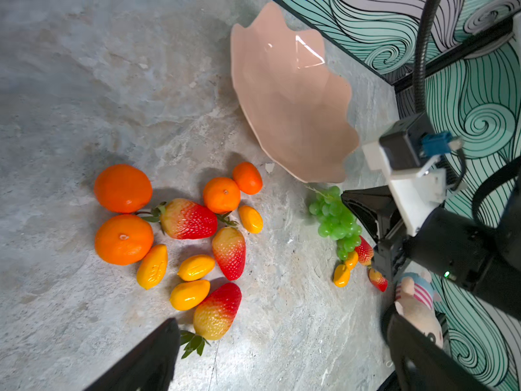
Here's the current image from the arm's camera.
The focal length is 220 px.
- In the camera image, which side of the hand is the red strawberry seen at x=228, y=242 on: right or left?
- left
- What depth direction, closer to the camera or farther from it, takes the red strawberry seen at x=228, y=242 to the pink fruit bowl seen at x=293, y=98?
- farther
- If someone slid the pink fruit bowl seen at x=293, y=98 over to the red strawberry seen at x=228, y=242, would it travel up or down in the frame?
- down
- Which side of the pink fruit bowl seen at x=293, y=98 are the jaws on in the picture, left or right?
- left
